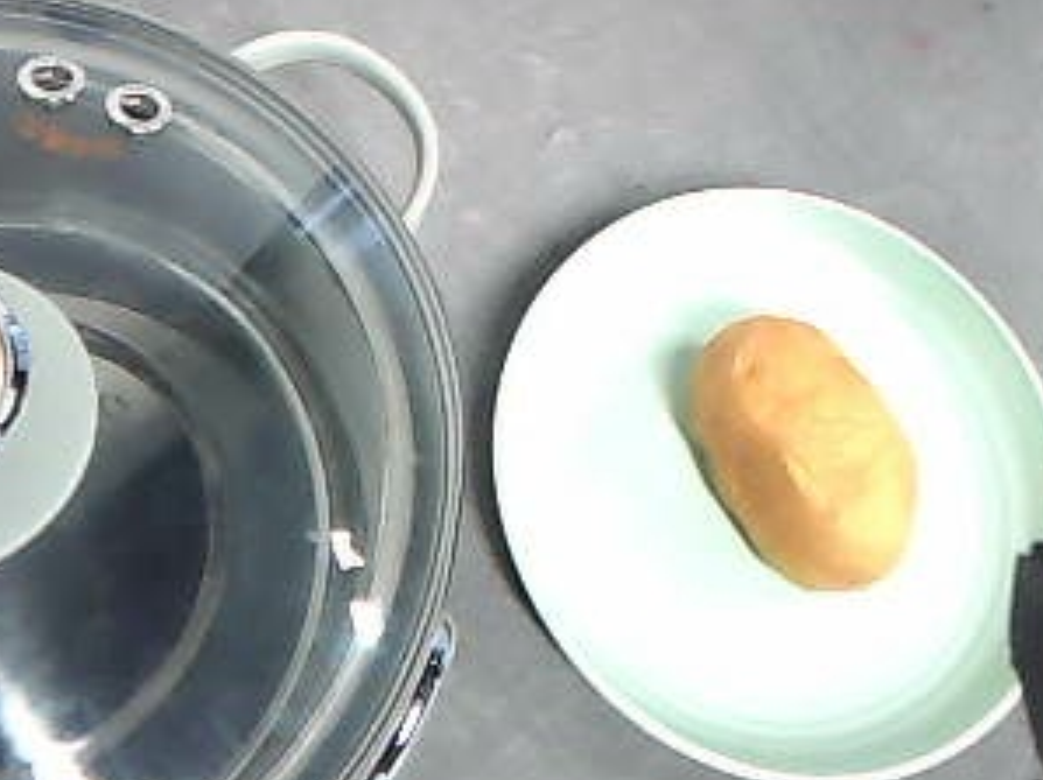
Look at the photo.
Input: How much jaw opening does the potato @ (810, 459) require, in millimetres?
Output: 62 millimetres, roughly.
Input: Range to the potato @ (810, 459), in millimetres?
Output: Approximately 509 millimetres.
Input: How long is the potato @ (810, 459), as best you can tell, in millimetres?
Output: Probably 95 millimetres.
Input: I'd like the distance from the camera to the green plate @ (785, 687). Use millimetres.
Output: 527 millimetres from the camera.
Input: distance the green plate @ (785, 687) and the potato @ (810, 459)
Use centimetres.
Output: Best guess: 8.0 centimetres.
